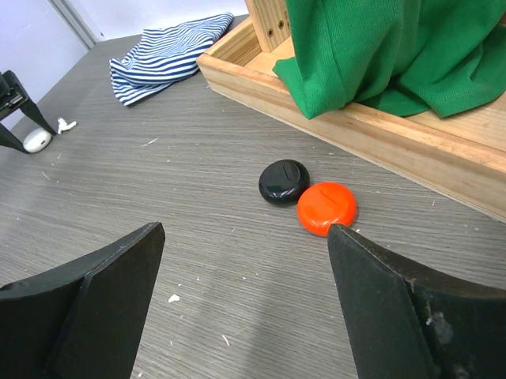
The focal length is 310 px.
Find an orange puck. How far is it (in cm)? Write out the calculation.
Pixel: (327, 203)
Endpoints: (299, 220), (353, 195)
Size in the image = sqrt((353 - 299)^2 + (220 - 195)^2) = 60 px
True size: about 4.8 cm
Depth = focal length * true size / size in the image = 310 * 4.8 / 60 = 24.8 cm
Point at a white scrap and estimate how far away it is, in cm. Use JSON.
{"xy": [64, 126], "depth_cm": 54.7}
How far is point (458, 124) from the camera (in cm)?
27.2
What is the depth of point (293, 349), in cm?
21.9
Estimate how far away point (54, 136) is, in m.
0.55
